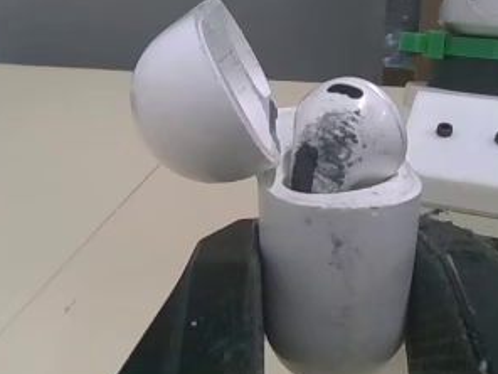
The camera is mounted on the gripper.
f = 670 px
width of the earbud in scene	14 mm
